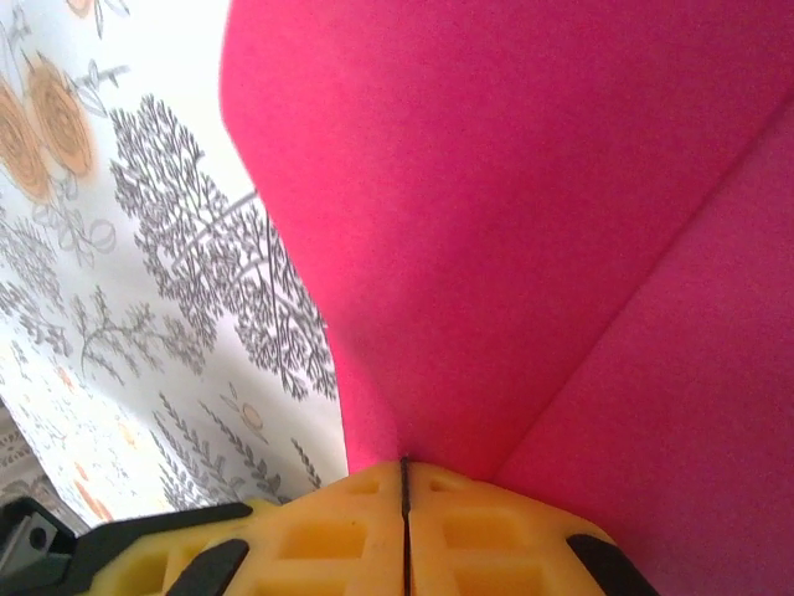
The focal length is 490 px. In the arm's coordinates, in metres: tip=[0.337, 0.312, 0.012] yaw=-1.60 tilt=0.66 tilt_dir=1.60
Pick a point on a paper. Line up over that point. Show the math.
Paper: pixel (521, 225)
Spot straight below the gripper: (413, 474)
Gap right in the image: about 0.017 m
Gap up in the image: about 0.055 m
Image right, in the arm's axes = (cos(yaw), sin(yaw)) = (cos(-1.60), sin(-1.60)) = (-0.029, -1.000)
Image up, in the arm's axes = (-sin(yaw), cos(yaw)) = (1.000, -0.029)
Move = gap right * image right + gap up * image up = 0.017 * (-0.029, -1.000) + 0.055 * (1.000, -0.029) = (0.055, -0.019) m
Goal = tip + move = (0.337, 0.312) + (0.055, -0.019) = (0.392, 0.293) m
Length of the move = sqrt(0.055^2 + (-0.019)^2) = 0.058 m
Lined up already (within 0.02 m)? 0.058 >= 0.02, so no
